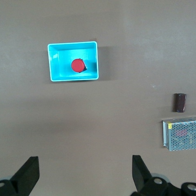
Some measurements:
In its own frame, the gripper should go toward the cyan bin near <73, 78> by 0.062 m to the left and 0.099 m up.
